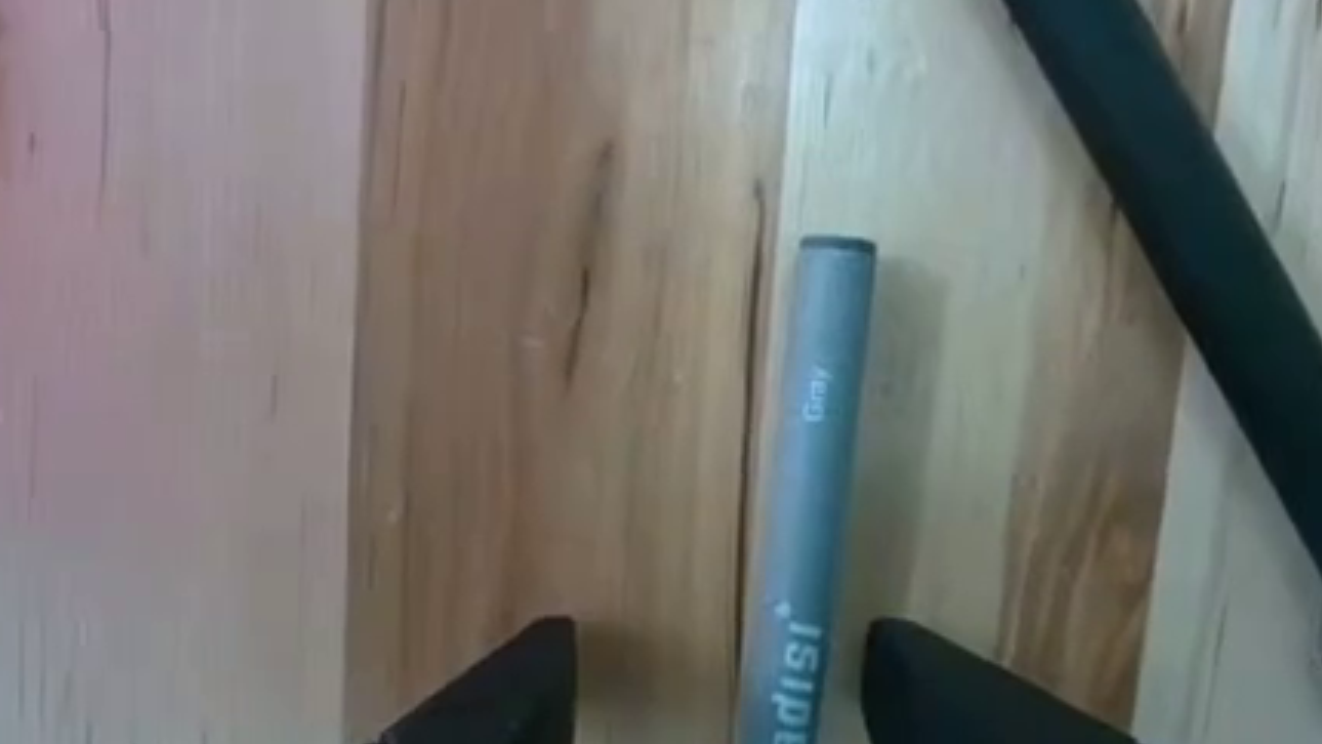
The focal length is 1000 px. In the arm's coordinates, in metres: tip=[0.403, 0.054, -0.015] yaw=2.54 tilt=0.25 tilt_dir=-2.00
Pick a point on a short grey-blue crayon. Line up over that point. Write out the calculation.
Short grey-blue crayon: at (816, 410)
Where the gripper would land: (742, 668)
Gap right in the image ≈ 0.006 m
Gap up in the image ≈ 0.028 m
Image right, in the arm's axes = (cos(yaw), sin(yaw)) = (cos(2.54), sin(2.54)) = (-0.824, 0.566)
Image up, in the arm's axes = (-sin(yaw), cos(yaw)) = (-0.566, -0.824)
Move = gap right × image right + gap up × image up = 0.006 × (-0.824, 0.566) + 0.028 × (-0.566, -0.824) = (-0.021, -0.020) m
Goal = tip + move = (0.403, 0.054) + (-0.021, -0.020) = (0.382, 0.034) m
Distance to move = √((-0.021)² + (-0.020)²) = 0.029 m
Lined up already (within 0.02 m)? 0.029 ≥ 0.02, so no
